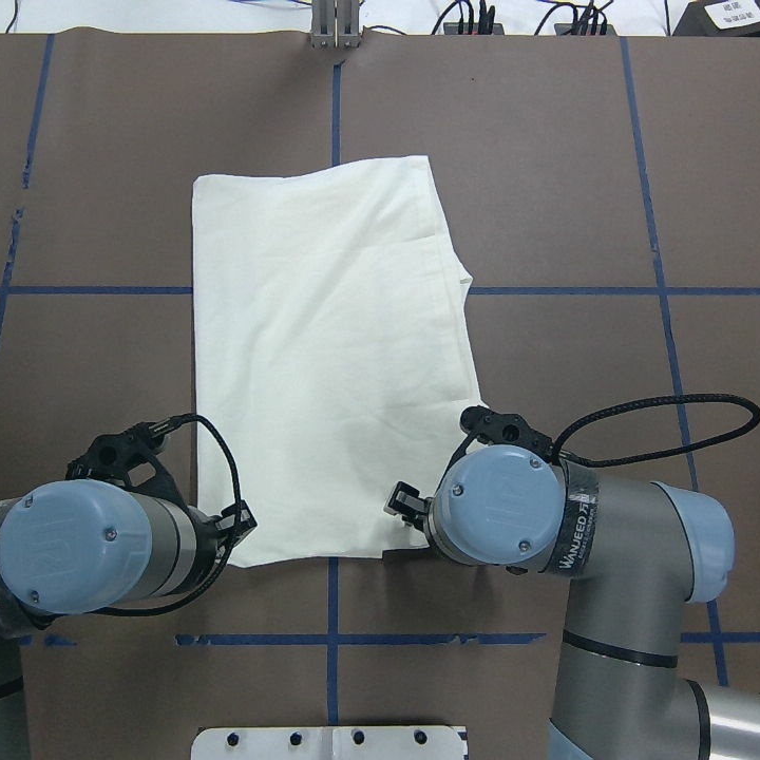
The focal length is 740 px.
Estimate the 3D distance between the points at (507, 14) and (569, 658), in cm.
105.4
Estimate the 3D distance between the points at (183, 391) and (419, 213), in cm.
36.4
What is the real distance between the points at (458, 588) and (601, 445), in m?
0.23
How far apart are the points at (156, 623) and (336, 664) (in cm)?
19.0
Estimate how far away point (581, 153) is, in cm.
97.7
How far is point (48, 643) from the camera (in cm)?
75.4
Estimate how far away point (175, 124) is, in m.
0.98
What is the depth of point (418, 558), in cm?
78.9
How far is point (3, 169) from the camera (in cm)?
95.5
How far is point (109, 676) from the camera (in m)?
0.74
